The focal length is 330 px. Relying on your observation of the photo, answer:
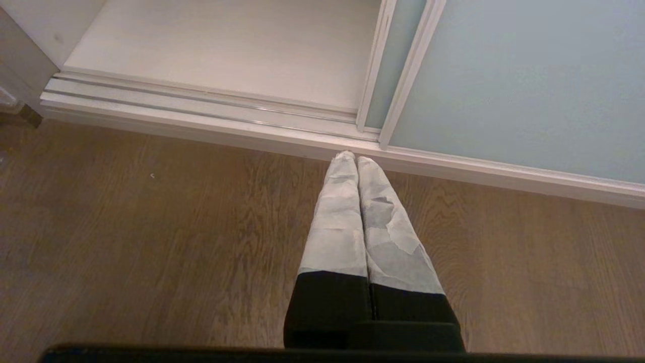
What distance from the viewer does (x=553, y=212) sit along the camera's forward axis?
75.7 centimetres

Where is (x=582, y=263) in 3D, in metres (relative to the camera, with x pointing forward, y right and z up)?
(0.715, 0.569, -0.184)

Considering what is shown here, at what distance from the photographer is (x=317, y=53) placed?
0.800 m

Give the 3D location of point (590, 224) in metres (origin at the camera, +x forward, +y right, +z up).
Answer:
(0.755, 0.619, -0.101)

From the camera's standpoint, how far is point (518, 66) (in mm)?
465

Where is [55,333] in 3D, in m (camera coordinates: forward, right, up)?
(0.586, -0.500, -0.279)

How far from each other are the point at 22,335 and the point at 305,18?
90.2 centimetres

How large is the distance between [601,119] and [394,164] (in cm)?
37.2

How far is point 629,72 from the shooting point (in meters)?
0.454

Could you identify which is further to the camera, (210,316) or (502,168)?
(502,168)

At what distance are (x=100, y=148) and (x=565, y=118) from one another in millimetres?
949

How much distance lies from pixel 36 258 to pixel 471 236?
0.903 metres

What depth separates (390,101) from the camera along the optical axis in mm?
610

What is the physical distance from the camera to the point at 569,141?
606mm

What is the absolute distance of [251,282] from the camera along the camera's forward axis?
645 mm

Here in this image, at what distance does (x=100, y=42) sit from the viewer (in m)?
0.770

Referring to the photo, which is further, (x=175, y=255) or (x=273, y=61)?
(x=273, y=61)

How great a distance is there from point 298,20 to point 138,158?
1.712 ft

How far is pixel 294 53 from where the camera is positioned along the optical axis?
79.5cm

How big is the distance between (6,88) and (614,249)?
4.510ft

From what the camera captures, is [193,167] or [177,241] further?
[193,167]
